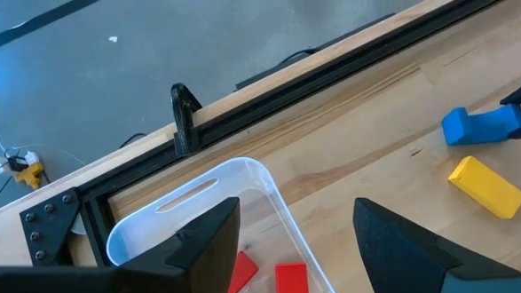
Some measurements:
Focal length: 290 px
[request] What's the straight-line gap from fingertip to the small blue block located at <485, 128> in mm?
[reply] 270
[request] What's the straight-line gap from fingertip to the small yellow block located at <475, 178> in mm?
[reply] 249
